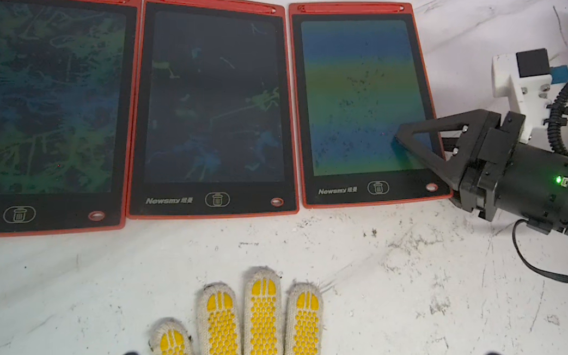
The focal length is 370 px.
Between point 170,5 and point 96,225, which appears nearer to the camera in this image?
point 96,225

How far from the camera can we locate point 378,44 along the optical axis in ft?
1.360

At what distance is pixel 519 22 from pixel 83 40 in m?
0.535

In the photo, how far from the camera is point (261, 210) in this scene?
329 millimetres

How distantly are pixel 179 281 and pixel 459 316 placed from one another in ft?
0.823

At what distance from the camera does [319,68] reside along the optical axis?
0.390 meters

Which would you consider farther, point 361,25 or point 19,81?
point 361,25

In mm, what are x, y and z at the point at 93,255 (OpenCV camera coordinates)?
(-144, 55, 300)

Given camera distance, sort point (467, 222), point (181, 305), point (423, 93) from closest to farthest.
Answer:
point (181, 305), point (467, 222), point (423, 93)

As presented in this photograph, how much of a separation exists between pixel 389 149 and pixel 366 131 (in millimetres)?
30

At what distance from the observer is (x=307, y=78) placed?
15.09 inches

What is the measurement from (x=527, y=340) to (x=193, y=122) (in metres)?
0.371

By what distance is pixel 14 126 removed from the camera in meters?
0.319

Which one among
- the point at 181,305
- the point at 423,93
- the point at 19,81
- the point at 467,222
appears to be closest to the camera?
the point at 181,305

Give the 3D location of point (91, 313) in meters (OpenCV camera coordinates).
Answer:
(-0.139, 0.093, 0.288)

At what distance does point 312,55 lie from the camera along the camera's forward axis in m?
0.394

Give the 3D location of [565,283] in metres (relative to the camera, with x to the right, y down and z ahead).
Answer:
(0.296, 0.104, 0.359)

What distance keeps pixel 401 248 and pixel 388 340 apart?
7.8 centimetres

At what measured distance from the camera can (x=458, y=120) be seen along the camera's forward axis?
0.307 meters

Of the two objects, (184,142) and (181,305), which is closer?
(181,305)

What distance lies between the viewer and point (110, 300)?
0.961 feet

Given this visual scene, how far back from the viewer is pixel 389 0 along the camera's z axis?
1.463 feet

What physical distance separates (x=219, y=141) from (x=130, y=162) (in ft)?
0.246
